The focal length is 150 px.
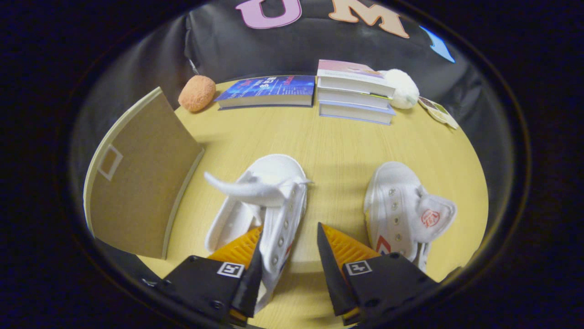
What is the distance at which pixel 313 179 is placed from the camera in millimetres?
213

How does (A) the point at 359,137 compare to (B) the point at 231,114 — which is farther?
(B) the point at 231,114

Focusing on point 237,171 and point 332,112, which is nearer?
point 237,171

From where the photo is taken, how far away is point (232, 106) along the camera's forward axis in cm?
33.6

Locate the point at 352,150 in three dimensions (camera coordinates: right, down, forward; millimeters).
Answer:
(98, -39, 243)

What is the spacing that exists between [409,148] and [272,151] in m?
0.273

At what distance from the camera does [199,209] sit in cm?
18.7

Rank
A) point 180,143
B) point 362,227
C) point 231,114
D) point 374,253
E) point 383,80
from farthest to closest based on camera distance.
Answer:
point 231,114
point 383,80
point 180,143
point 362,227
point 374,253

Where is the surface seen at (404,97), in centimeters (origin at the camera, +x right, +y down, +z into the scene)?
(28.0, -21.6, 26.2)

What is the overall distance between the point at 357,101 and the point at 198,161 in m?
0.345

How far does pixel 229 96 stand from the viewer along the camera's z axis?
0.326 meters

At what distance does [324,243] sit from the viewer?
4.40 inches

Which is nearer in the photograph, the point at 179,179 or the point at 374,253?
the point at 374,253

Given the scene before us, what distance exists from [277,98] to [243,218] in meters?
0.295

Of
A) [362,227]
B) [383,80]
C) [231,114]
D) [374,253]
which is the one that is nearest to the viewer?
[374,253]

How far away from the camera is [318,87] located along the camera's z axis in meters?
0.254

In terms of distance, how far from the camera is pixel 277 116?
30.4 centimetres

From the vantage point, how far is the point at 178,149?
0.641ft

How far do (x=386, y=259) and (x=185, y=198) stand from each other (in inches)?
10.78

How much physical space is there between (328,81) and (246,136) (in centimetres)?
20.4

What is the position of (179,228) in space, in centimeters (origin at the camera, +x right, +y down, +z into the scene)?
(-18.1, 10.5, 16.4)

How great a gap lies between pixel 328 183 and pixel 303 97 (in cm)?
23.1

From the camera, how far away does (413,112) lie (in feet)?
1.066
